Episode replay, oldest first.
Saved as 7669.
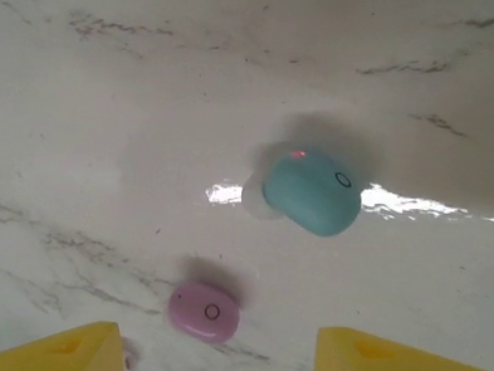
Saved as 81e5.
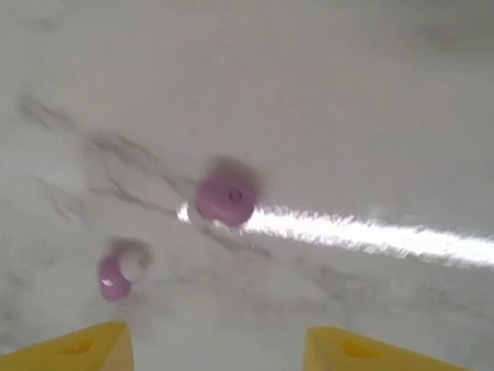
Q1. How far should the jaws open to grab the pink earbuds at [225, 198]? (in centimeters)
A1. 2 cm

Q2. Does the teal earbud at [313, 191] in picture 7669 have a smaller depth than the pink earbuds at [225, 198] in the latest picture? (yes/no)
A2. yes

